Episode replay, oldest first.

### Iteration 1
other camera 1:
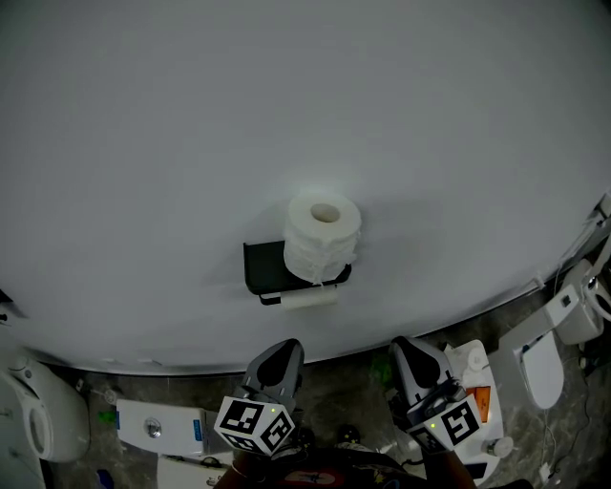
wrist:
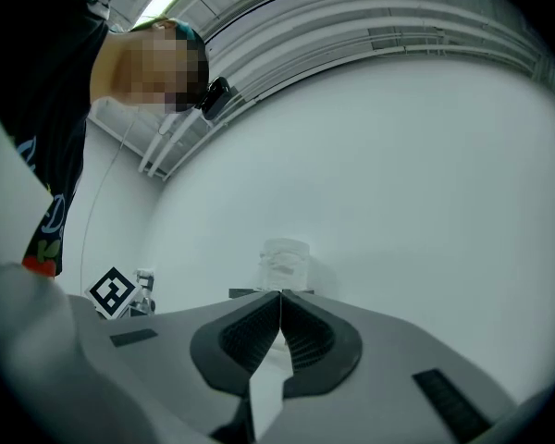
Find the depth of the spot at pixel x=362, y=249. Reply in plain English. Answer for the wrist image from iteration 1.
Somewhere near 10.7 inches.

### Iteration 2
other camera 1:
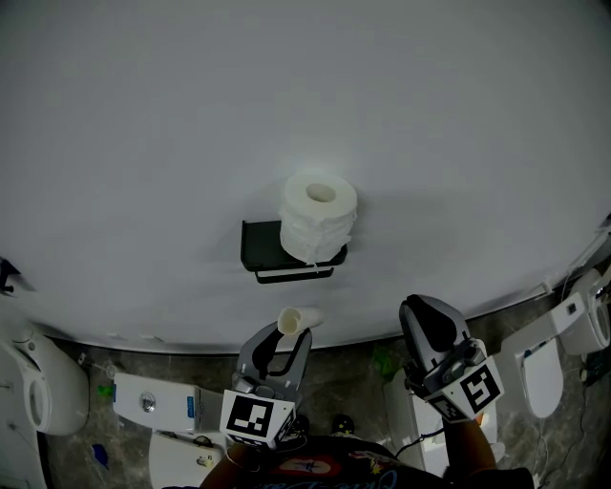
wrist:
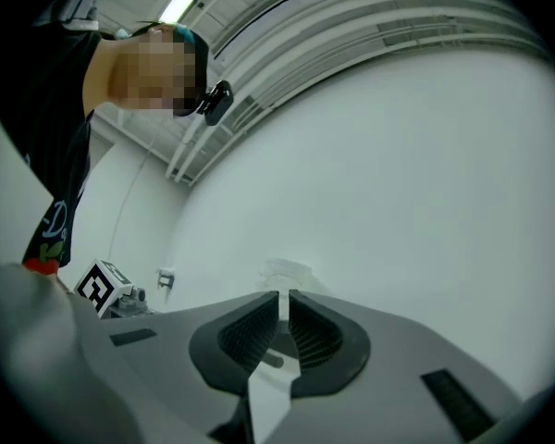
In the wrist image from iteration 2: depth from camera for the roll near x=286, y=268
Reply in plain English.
Somewhere near 9.5 inches.
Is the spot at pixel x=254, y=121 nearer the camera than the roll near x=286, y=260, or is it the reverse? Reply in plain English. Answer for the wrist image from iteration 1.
Going with the roll near x=286, y=260.
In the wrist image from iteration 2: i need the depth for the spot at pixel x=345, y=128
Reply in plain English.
17.8 inches or so.
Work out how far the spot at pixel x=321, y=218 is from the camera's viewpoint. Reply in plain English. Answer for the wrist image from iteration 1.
About 13.8 inches from the camera.
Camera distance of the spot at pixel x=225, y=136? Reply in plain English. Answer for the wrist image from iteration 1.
Somewhere near 46.7 inches.
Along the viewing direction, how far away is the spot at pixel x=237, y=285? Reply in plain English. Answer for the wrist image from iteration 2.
It's 17.3 inches away.
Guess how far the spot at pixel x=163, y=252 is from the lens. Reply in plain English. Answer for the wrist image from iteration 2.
It's 64.1 inches away.
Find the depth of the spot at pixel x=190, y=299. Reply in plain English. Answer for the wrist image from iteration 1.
Roughly 19.4 inches from the viewpoint.
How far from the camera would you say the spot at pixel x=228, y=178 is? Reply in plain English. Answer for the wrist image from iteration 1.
Roughly 28.3 inches from the viewpoint.
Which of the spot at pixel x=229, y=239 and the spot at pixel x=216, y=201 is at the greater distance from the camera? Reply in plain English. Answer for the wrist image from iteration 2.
The spot at pixel x=216, y=201 is more distant.
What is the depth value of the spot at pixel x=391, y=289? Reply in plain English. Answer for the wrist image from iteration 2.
About 7.4 inches.
